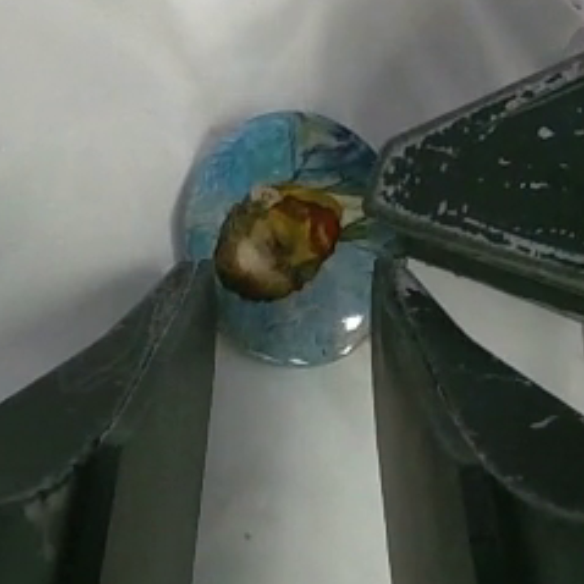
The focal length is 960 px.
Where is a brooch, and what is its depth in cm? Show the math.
Position in the image: (282, 238)
Edges: (283, 113), (283, 362)
Apparent size = 362 - 113 = 249 px
Real size ~ 4.2 cm
Depth = focal length * real size / apparent size = 960 * 4.2 / 249 = 16.2 cm
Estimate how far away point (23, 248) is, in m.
0.127
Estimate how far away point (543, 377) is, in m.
0.196
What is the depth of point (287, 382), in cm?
15.1
